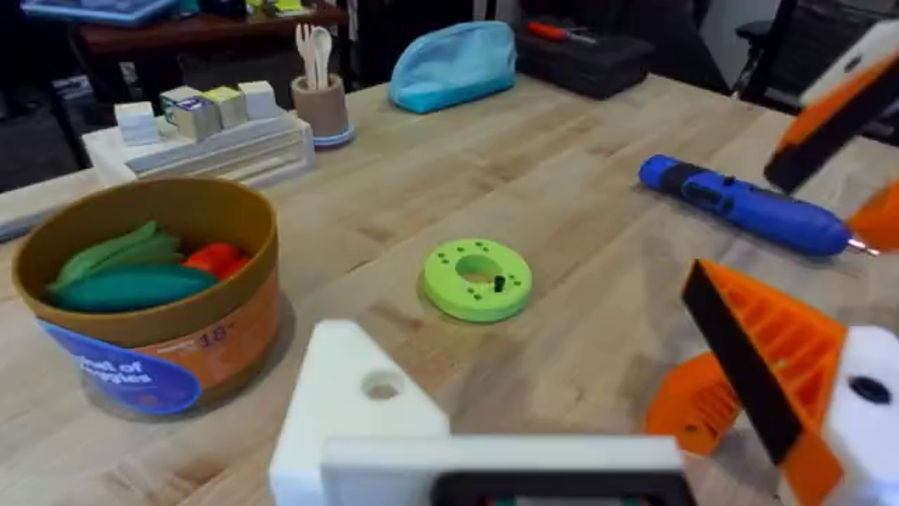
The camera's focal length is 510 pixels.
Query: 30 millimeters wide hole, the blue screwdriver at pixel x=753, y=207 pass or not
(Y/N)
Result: N
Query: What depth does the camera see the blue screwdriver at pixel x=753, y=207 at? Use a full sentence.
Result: The distance between the lens and the blue screwdriver at pixel x=753, y=207 is 19.8 inches.
